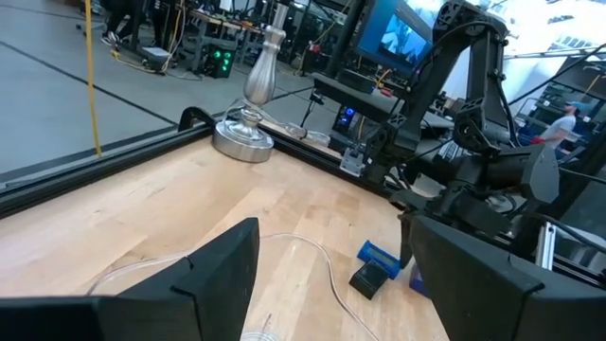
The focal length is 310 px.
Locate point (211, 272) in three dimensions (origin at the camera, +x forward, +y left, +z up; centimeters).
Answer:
(6.8, 2.1, -2.2)

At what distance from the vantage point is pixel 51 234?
0.982 ft

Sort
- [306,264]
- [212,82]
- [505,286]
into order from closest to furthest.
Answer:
[505,286] < [306,264] < [212,82]

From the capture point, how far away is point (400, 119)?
2.125 feet

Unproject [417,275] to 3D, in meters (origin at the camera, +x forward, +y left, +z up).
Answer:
(0.438, -0.160, -0.145)

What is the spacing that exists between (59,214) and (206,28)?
4.775 m

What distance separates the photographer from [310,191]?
59.1 cm

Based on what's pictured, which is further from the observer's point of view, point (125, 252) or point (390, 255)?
point (390, 255)

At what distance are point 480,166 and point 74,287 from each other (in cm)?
49.4

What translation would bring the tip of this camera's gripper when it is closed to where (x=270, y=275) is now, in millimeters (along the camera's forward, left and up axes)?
(250, 51, -100)

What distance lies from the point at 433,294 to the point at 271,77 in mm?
553

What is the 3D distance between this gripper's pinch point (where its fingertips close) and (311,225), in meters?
0.380

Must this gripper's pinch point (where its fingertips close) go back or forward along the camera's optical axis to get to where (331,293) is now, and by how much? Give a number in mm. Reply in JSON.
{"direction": "forward", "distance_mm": 260}

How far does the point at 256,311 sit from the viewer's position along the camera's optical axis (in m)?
0.309

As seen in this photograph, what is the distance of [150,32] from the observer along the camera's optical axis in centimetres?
410.5

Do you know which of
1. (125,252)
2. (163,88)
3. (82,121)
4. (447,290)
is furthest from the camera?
(163,88)

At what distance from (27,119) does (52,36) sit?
2.385m

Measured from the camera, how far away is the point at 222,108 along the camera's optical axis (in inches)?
139.71

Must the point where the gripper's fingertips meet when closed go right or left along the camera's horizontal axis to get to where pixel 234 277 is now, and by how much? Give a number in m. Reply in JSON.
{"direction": "left", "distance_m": 0.029}

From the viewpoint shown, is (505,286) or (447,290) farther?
(447,290)

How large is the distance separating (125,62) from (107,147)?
2301mm

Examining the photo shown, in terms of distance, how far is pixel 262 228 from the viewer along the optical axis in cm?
43.4

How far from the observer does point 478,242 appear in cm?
8.2

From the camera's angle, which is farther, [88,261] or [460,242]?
[88,261]

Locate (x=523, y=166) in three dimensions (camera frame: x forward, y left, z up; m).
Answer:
(0.383, -0.274, 0.010)

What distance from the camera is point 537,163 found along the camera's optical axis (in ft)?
1.225

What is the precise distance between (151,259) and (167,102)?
10.195 ft
